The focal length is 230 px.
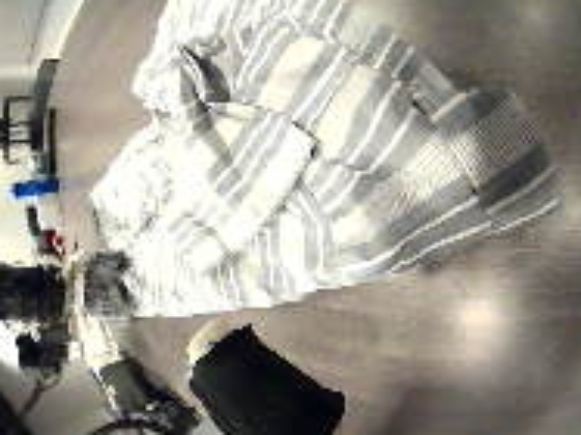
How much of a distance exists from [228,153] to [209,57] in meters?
0.092

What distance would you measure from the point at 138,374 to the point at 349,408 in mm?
1820

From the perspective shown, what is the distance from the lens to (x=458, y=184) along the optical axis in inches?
4.53

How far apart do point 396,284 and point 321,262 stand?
6.0cm

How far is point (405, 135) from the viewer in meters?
0.119

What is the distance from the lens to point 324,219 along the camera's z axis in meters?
0.167

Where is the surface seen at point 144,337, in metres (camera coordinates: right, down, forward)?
(-0.333, 0.286, 0.448)

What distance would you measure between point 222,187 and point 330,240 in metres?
0.091

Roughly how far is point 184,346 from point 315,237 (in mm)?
337

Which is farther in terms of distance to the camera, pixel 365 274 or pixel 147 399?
pixel 147 399

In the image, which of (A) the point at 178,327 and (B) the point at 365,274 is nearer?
(B) the point at 365,274

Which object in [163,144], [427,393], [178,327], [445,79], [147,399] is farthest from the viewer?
[147,399]

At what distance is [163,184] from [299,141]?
0.192 meters

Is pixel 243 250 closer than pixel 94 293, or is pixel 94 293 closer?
pixel 243 250

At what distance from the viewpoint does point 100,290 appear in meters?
0.355

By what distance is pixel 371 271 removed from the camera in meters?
0.143

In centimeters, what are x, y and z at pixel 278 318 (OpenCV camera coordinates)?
(-1.1, 10.4, 23.1)

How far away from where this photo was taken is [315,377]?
0.730 feet

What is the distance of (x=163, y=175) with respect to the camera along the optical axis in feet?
0.856

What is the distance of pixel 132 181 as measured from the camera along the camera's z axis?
0.310 metres

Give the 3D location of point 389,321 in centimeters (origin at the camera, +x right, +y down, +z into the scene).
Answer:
(8.1, 8.3, 17.5)

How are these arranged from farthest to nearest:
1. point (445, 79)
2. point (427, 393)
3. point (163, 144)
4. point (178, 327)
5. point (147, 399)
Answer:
point (147, 399), point (178, 327), point (163, 144), point (427, 393), point (445, 79)

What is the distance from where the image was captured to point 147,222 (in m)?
0.305
